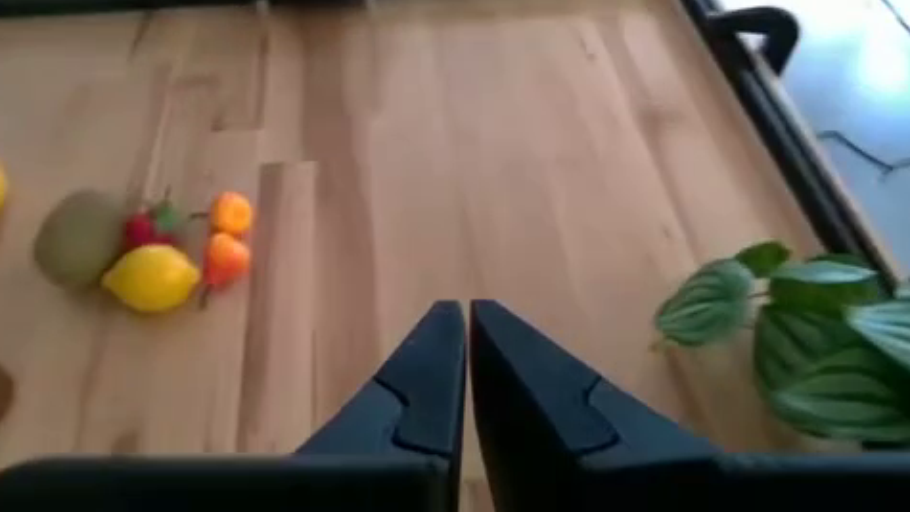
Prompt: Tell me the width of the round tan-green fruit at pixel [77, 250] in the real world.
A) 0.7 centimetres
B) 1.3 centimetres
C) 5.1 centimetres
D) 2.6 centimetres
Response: C

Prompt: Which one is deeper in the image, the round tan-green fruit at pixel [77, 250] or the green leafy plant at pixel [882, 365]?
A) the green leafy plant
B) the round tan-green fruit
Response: B

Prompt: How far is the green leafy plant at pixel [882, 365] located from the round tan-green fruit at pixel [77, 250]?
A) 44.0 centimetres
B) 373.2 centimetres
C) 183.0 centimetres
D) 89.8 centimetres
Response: A

